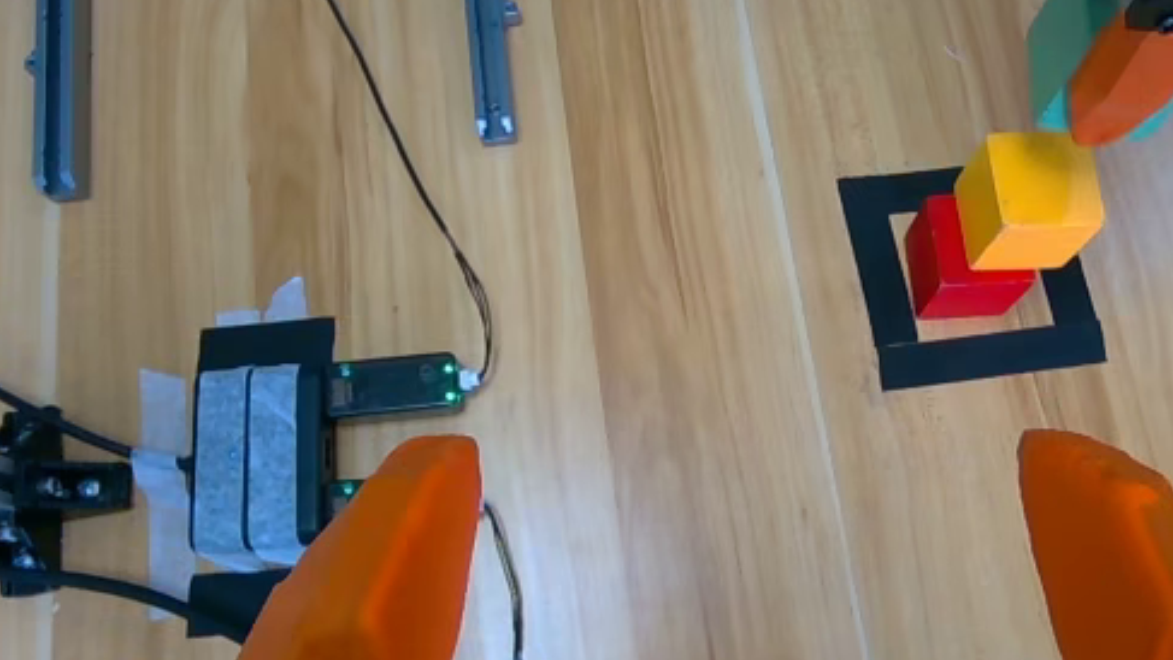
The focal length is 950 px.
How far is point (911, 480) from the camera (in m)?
0.398
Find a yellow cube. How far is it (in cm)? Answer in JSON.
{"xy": [1029, 198], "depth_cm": 34.2}
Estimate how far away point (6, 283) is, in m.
0.400
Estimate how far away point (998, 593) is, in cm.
38.7
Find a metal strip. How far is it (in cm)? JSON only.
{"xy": [492, 13], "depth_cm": 43.0}
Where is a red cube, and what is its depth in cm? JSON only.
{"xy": [947, 290], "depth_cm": 38.7}
